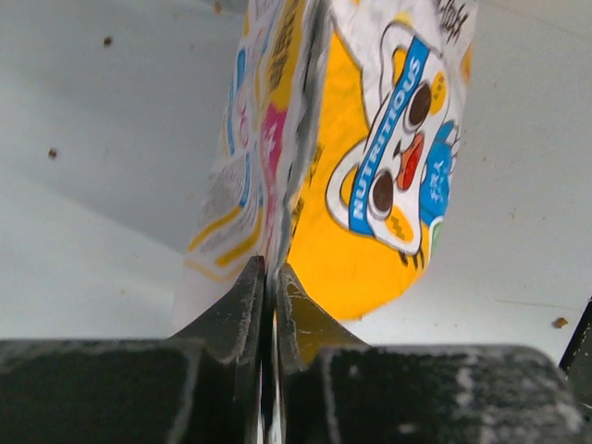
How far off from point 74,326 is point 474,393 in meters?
0.465

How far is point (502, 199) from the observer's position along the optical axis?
1.258 ft

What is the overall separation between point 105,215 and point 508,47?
43.8 centimetres

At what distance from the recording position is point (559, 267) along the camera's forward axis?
37.7 centimetres

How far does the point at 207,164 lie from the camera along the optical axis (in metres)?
0.407

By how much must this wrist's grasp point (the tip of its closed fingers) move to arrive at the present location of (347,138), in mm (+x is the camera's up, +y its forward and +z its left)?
(51, 11, -30)

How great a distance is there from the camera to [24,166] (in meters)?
0.424

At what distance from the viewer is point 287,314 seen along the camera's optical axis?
0.094 metres

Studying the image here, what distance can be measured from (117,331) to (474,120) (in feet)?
1.370

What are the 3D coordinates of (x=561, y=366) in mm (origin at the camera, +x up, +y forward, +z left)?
(-133, 373, -242)

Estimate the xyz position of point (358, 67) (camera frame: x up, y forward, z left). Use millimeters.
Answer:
(60, 154, -24)

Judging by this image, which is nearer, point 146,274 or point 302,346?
point 302,346

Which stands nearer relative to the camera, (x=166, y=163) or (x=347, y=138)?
(x=347, y=138)

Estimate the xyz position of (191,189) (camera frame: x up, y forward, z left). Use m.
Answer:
(0.034, 0.407, 0.109)

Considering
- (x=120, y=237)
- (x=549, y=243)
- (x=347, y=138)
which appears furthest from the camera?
(x=120, y=237)

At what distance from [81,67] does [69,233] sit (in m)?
0.183

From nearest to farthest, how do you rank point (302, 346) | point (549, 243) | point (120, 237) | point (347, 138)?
1. point (302, 346)
2. point (347, 138)
3. point (549, 243)
4. point (120, 237)

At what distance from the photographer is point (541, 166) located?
0.382 meters

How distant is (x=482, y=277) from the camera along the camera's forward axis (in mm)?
381

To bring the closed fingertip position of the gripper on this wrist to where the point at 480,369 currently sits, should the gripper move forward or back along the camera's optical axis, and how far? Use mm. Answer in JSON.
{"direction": "back", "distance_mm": 115}

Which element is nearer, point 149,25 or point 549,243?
point 549,243

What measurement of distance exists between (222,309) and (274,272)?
0.118ft

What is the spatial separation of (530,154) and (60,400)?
43.3cm

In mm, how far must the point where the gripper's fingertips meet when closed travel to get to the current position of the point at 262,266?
14

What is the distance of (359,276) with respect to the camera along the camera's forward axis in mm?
174

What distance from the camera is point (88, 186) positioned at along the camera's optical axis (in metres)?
0.417

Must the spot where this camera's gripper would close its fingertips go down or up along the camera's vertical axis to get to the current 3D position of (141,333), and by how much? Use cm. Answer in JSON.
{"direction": "down", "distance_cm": 9.8}
